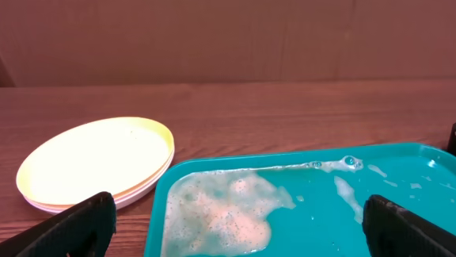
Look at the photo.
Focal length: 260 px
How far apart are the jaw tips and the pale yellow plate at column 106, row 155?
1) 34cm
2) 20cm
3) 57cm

1)

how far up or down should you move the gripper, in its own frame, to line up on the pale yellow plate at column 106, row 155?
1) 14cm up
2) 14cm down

2)

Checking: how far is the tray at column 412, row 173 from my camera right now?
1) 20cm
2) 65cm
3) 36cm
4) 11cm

3)

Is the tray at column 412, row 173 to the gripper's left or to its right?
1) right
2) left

1)

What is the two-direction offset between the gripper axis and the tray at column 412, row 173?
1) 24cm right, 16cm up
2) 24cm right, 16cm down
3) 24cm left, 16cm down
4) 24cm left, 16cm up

2)

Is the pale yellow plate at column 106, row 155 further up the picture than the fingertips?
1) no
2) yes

2)

